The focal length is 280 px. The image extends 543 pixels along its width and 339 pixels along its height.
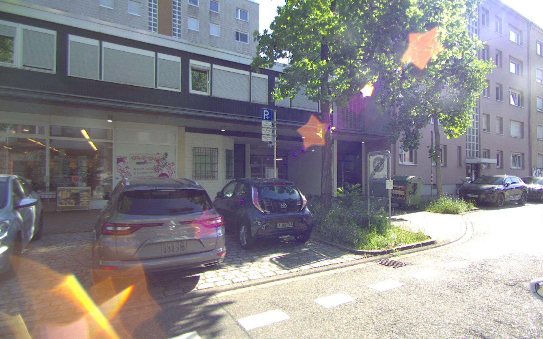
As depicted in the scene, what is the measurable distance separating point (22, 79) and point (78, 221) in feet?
19.9

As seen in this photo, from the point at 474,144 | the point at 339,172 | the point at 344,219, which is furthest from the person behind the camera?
the point at 474,144

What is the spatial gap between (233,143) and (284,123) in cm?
511

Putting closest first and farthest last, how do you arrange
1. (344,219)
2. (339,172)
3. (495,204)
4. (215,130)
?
(344,219) < (215,130) < (495,204) < (339,172)

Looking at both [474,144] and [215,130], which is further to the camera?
[474,144]

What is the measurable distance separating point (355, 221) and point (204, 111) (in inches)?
355

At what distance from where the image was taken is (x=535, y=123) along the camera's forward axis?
28119 millimetres

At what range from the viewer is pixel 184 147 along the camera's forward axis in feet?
42.3

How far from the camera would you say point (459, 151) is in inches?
820

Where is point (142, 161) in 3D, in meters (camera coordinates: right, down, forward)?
(-5.64, -0.41, 12.03)

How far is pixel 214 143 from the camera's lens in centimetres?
1362

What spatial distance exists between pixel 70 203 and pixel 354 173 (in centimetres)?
1561

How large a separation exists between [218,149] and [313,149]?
7527 millimetres

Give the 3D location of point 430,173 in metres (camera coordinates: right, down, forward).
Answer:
(8.64, 0.08, 15.32)

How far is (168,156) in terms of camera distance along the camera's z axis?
1254 centimetres

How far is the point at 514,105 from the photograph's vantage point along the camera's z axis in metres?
25.6

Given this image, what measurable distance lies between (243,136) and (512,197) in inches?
618

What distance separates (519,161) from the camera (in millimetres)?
26147

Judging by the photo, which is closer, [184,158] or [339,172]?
[184,158]

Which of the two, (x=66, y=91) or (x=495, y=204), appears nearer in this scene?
(x=66, y=91)

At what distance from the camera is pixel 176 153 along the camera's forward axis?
12.7 m

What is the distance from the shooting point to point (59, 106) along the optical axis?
9.23 m

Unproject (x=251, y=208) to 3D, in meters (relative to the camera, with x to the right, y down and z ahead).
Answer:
(-0.45, 0.73, 5.72)
